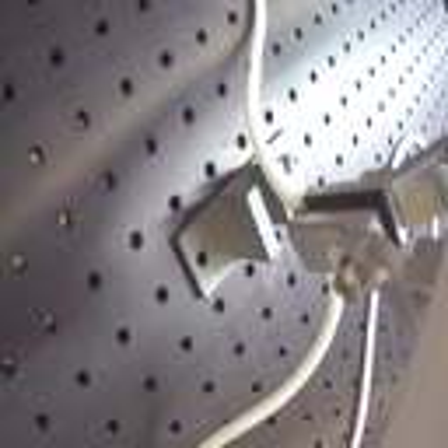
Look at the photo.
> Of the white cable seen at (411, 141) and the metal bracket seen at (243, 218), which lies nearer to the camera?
the metal bracket
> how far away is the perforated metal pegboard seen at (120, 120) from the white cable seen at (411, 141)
277 mm
